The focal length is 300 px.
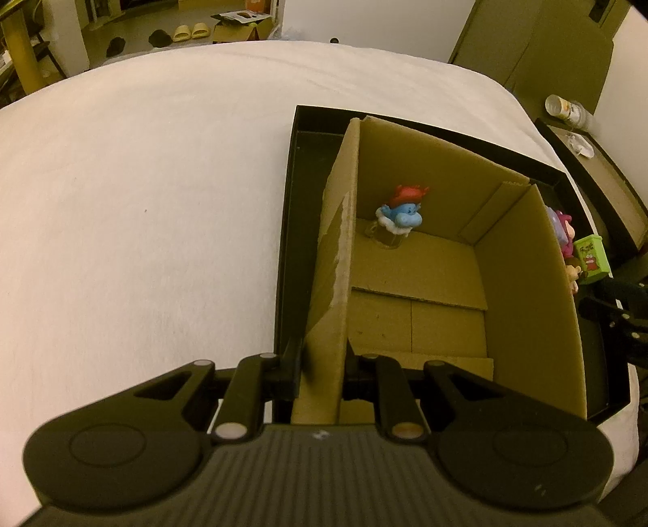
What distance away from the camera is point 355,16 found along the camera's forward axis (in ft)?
3.390

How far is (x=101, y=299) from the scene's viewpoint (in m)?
0.205

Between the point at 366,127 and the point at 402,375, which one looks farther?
the point at 366,127

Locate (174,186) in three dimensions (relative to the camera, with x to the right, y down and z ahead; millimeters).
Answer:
(-132, -78, 266)

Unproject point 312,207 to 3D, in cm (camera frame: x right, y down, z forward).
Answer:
(0.2, -5.4, 27.2)

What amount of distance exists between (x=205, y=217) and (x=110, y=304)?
0.112 m

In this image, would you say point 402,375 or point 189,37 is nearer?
point 402,375

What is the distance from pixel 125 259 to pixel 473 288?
0.305m

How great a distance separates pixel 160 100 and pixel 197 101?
0.186 ft

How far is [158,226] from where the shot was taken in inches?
9.57

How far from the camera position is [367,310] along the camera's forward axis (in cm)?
22.2

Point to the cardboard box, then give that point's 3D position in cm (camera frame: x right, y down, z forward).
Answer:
[527, 284], at (16.3, 1.3, 18.5)

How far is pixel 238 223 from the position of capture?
0.253 metres

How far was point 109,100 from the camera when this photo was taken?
0.325 meters

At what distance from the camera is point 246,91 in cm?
35.0

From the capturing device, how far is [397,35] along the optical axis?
1.126 meters

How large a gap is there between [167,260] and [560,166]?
0.591m

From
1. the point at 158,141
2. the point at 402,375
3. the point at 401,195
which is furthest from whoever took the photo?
the point at 158,141
